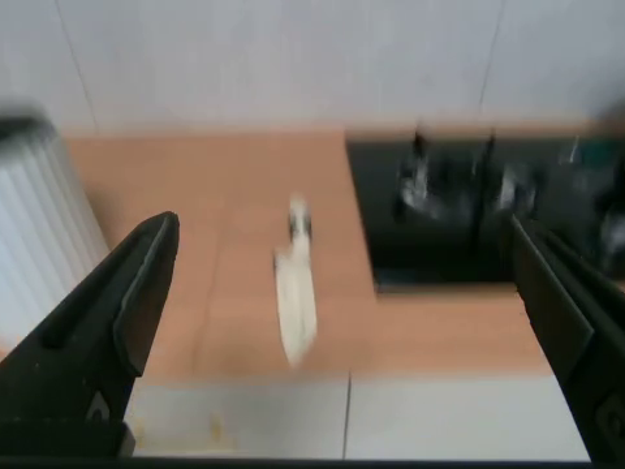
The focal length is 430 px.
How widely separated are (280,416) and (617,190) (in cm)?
61.1

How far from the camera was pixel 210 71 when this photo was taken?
0.809 metres

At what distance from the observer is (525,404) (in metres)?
0.532

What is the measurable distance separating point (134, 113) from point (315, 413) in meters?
0.680

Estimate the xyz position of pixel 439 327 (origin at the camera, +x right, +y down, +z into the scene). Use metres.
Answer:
(0.138, 0.102, 0.468)

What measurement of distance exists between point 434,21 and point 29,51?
0.744m

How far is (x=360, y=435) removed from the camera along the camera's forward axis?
0.567 metres

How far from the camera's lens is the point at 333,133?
842 mm

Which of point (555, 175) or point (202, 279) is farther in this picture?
point (555, 175)

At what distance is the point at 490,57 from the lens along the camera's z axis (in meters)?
0.820

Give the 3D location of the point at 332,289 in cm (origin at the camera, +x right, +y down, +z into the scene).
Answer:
(2.3, 6.6, 50.8)

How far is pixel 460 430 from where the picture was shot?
0.575 meters

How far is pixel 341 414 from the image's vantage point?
0.523m

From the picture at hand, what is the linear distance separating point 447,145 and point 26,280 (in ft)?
2.245

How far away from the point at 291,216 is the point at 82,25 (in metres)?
0.539

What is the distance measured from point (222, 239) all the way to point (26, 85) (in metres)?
0.573

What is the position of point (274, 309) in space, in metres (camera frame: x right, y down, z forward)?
(-0.044, 0.085, 0.484)

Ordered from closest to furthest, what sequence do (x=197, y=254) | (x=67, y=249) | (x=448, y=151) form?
1. (x=67, y=249)
2. (x=197, y=254)
3. (x=448, y=151)

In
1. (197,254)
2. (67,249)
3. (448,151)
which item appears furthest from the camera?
(448,151)

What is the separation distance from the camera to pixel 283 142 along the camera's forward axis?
0.812 m

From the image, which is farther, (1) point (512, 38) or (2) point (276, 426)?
(1) point (512, 38)

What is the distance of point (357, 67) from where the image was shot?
0.817 m

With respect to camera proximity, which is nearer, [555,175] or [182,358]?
[182,358]
